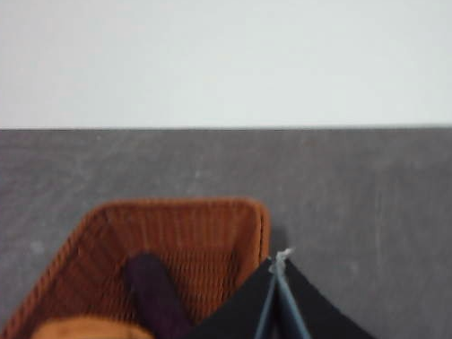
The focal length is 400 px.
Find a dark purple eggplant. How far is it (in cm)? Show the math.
Pixel: (156, 296)
Endpoints: (135, 307), (176, 287)
Size in the image = √((176 − 135)² + (307 − 287)²) = 46 px
Actual size ≈ 3.8 cm
Depth = focal length × actual size / size in the image = 400 × 3.8 / 46 = 33.0 cm
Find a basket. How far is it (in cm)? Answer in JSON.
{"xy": [180, 230], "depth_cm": 45.4}
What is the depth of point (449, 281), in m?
0.435
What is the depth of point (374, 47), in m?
0.715
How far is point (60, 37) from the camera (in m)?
0.703
